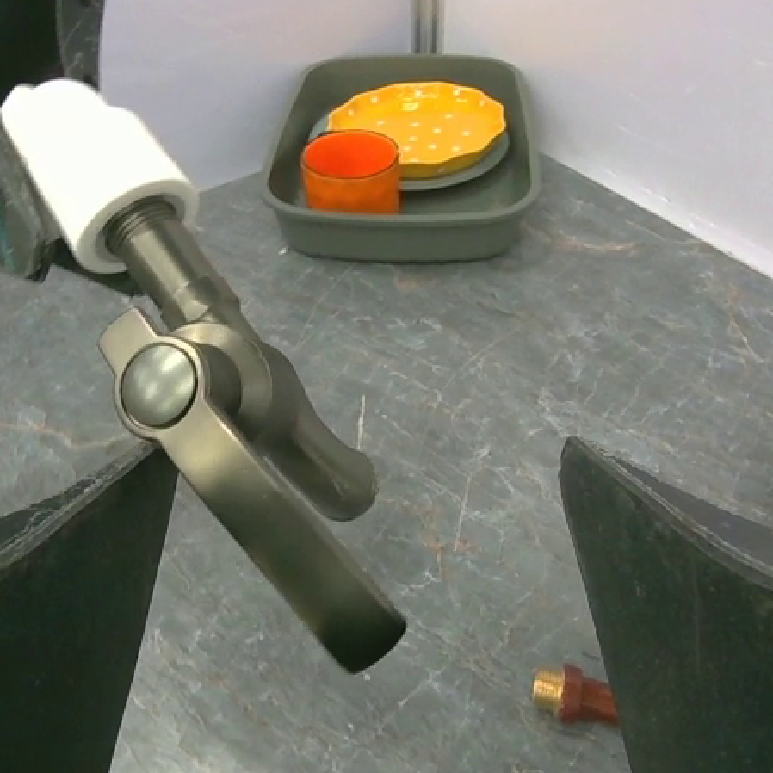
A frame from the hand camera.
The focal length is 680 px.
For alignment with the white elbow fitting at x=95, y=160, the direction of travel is left.
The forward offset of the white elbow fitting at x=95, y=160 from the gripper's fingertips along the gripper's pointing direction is seven centimetres.
